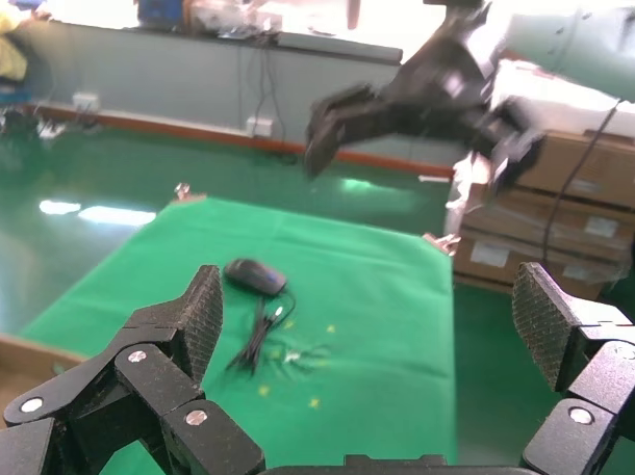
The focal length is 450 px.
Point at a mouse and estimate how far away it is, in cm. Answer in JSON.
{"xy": [252, 274], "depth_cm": 65.9}
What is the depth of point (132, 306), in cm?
62.1
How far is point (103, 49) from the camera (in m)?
2.906
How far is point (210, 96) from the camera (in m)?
2.948
